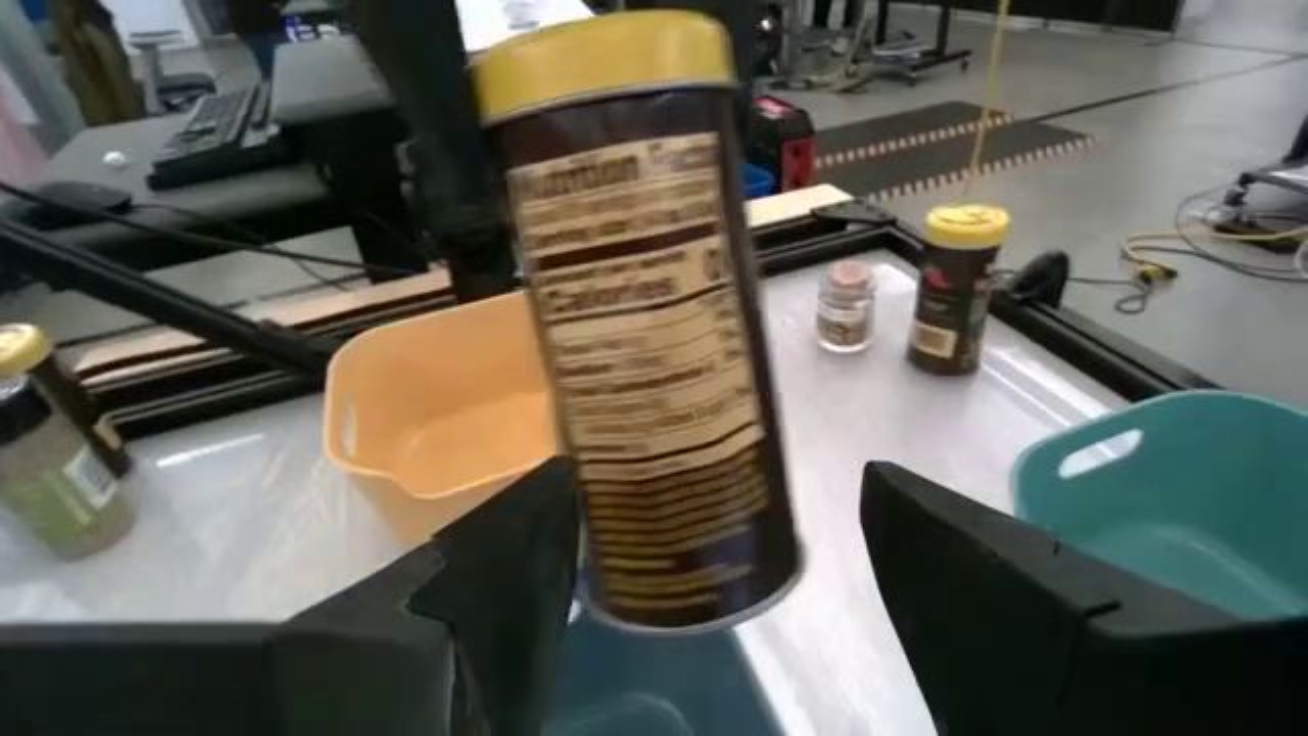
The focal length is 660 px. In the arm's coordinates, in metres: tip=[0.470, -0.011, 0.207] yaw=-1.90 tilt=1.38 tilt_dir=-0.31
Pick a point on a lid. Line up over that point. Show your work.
Lid: at (638, 50)
Spot straight below the gripper: (734, 564)
Offset right in the picture ≈ -0.009 m
Offset up in the picture ≈ 0.030 m
Picture right, in the arm's axes = (cos(yaw), sin(yaw)) = (cos(-1.90), sin(-1.90)) = (-0.323, -0.946)
Picture up, in the arm's axes = (-sin(yaw), cos(yaw)) = (0.946, -0.323)
Move = offset right * picture right + offset up * picture up = -0.009 * (-0.323, -0.946) + 0.030 * (0.946, -0.323) = (0.031, -0.001) m
Target = tip + move = (0.470, -0.011) + (0.031, -0.001) = (0.501, -0.012) m
Distance to move = sqrt(0.031^2 + (-0.001)^2) = 0.031 m
Lined up before moving (within 0.02 m)? 0.031 >= 0.02, so no
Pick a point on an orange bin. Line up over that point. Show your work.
Orange bin: at (438, 416)
Spot straight below the gripper: (734, 564)
Offset right in the picture ≈ -0.183 m
Offset up in the picture ≈ 0.282 m
Picture right, in the arm's axes = (cos(yaw), sin(yaw)) = (cos(-1.90), sin(-1.90)) = (-0.323, -0.946)
Picture up, in the arm's axes = (-sin(yaw), cos(yaw)) = (0.946, -0.323)
Move = offset right * picture right + offset up * picture up = -0.183 * (-0.323, -0.946) + 0.282 * (0.946, -0.323) = (0.326, 0.082) m
Target = tip + move = (0.470, -0.011) + (0.326, 0.082) = (0.796, 0.071) m
Distance to move = sqrt(0.326^2 + 0.082^2) = 0.336 m
Lined up before moving (within 0.02 m)? 0.336 >= 0.02, so no
